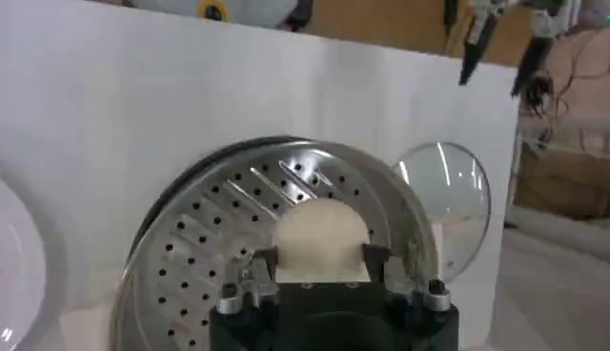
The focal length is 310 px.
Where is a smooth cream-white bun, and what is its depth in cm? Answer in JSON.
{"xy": [320, 239], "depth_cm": 19.6}
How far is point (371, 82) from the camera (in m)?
0.51
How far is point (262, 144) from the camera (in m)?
0.29
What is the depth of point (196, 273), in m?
0.30
